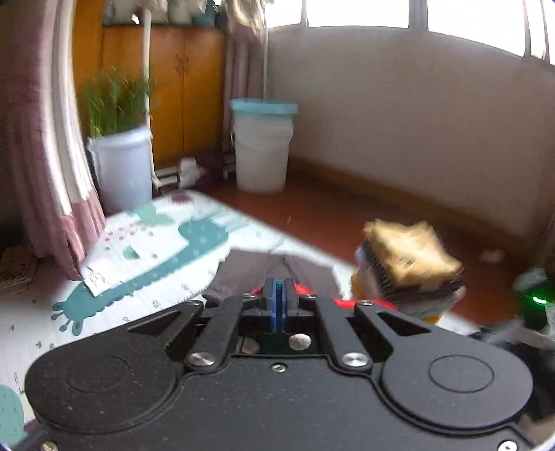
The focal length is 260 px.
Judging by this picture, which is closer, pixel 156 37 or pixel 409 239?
pixel 409 239

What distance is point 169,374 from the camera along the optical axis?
51mm

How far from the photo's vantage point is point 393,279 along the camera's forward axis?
41.9 cm

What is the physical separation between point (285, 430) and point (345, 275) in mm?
740

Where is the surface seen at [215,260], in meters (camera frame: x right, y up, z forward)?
(-0.202, -0.113, 0.801)

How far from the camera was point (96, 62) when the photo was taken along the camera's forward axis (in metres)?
0.847

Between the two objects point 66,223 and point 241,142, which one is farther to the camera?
point 241,142

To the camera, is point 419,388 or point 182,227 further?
point 182,227

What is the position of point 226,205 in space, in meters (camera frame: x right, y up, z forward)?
(-0.240, 0.088, 1.163)

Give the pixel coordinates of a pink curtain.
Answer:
(45, 173)

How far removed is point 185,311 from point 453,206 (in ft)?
4.422

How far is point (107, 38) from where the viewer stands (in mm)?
821

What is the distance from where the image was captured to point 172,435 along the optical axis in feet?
0.113

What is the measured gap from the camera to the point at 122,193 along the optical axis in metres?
1.021

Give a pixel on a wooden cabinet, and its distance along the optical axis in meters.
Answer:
(173, 90), 1.291 meters

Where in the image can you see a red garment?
(347, 304)

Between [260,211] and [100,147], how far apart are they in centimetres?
77.5

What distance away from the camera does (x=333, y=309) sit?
94mm

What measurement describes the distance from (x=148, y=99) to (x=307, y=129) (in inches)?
36.35

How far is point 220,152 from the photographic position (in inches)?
62.29
